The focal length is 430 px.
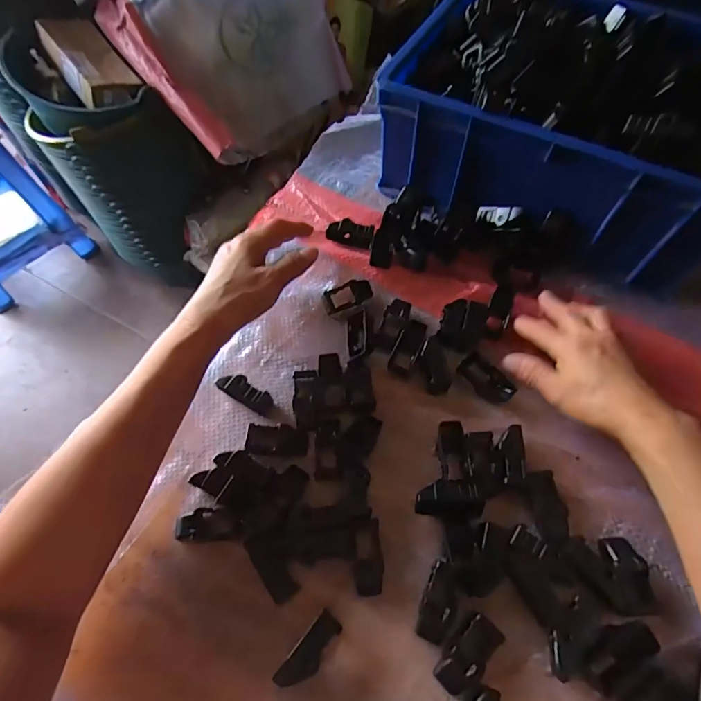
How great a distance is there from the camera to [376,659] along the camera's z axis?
0.293m

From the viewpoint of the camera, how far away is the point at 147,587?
0.314 m

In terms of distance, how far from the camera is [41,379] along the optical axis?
4.025 feet

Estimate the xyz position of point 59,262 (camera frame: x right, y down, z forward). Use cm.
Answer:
(-94.1, -28.3, 140.5)

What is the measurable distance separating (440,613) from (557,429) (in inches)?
6.95

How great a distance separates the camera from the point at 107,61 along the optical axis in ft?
2.989

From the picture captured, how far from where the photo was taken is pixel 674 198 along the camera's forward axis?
13.62 inches

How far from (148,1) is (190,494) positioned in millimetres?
1038

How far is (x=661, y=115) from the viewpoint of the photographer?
0.337 meters

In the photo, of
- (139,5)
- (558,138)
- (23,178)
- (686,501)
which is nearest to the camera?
(686,501)

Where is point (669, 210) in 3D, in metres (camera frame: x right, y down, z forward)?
(0.262, -0.115, 0.357)

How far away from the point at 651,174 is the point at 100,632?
52.6 centimetres

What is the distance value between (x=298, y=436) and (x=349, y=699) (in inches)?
7.07

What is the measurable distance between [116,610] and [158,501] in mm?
74

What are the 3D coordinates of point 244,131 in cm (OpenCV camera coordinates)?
(-24.5, -50.5, 100.2)

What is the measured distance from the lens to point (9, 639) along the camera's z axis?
22.4cm

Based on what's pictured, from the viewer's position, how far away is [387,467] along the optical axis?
354 mm

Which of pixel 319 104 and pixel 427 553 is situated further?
pixel 319 104

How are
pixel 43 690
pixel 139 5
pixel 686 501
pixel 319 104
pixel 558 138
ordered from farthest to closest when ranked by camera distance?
1. pixel 319 104
2. pixel 139 5
3. pixel 558 138
4. pixel 686 501
5. pixel 43 690

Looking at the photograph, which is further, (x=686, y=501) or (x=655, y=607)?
(x=655, y=607)

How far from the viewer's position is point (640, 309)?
0.442 meters

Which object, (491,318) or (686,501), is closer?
(686,501)

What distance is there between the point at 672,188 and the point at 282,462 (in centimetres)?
37.4
